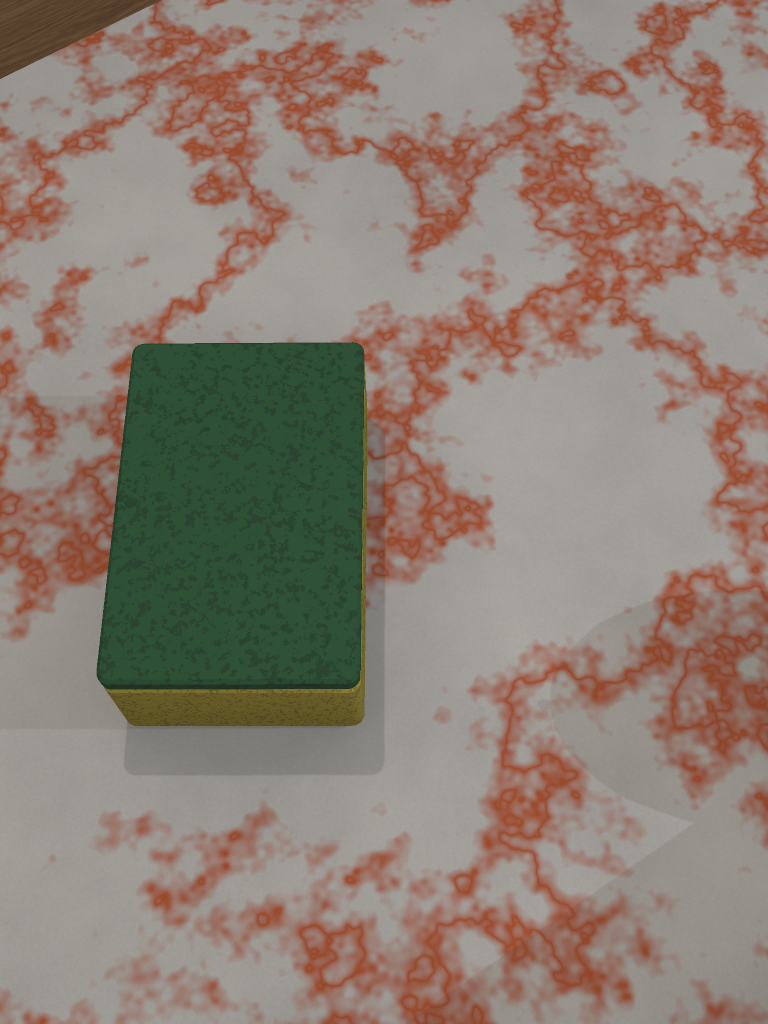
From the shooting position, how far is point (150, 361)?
34.5cm

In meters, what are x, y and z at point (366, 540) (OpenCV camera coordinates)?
(-0.005, 0.008, 0.362)

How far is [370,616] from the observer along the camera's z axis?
35.2cm

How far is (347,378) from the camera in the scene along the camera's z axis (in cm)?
34.1

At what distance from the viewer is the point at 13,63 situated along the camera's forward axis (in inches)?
50.62

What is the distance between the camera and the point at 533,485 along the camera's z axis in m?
0.370

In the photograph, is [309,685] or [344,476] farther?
[344,476]

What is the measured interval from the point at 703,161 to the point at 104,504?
0.237 metres

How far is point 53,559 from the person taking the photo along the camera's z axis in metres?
0.361

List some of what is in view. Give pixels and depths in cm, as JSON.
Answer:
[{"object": "sponge", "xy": [240, 537], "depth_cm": 32.0}]

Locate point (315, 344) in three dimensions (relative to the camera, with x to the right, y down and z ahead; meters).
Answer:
(-0.020, -0.048, 0.346)

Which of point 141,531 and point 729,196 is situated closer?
point 141,531

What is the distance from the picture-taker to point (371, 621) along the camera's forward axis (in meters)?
0.351

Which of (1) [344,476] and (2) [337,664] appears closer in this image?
(2) [337,664]

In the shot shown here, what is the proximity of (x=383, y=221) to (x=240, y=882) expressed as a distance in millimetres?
222

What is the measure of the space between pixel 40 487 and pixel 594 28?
0.265m

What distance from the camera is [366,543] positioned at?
36.2 cm

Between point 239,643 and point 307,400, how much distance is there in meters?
0.073
